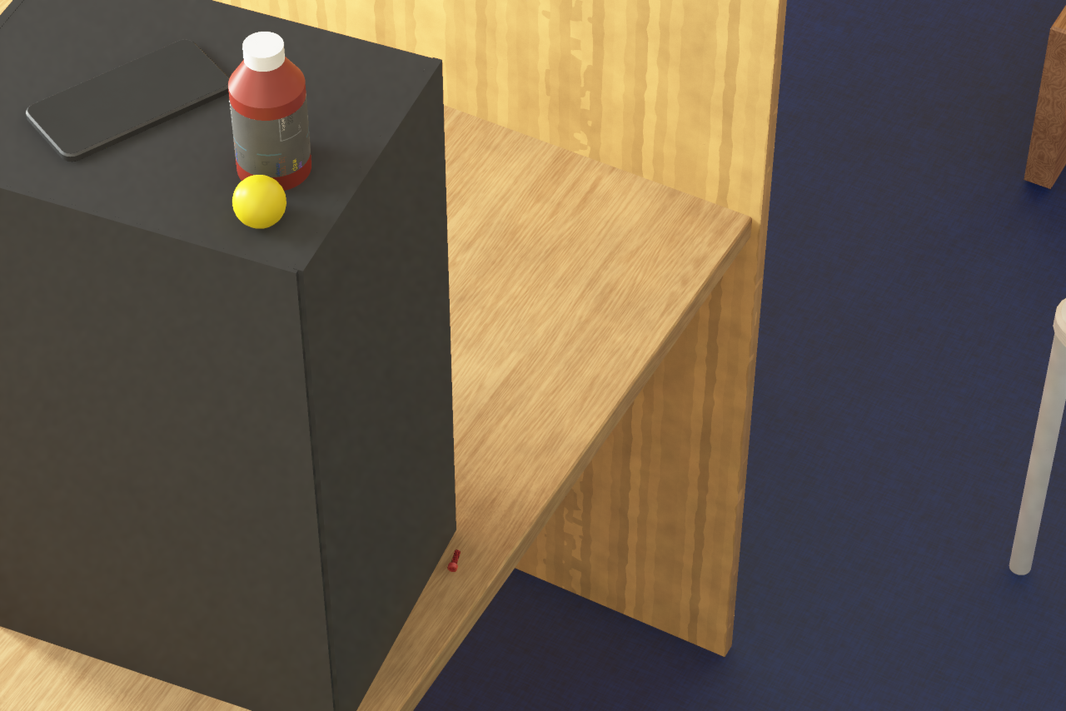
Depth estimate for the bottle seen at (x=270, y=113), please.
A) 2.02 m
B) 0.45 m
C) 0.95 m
A
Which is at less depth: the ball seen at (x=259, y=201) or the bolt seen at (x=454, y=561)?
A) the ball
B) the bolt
A
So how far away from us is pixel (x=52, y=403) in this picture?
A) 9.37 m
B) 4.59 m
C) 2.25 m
C
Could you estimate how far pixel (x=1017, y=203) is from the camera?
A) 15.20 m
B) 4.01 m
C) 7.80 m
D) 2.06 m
B
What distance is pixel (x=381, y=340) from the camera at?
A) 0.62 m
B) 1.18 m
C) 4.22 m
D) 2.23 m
D
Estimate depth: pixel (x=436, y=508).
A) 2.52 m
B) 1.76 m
A
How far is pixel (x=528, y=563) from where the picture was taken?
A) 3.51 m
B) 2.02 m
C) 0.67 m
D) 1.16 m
A
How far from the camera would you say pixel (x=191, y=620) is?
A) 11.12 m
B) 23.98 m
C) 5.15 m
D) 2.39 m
D
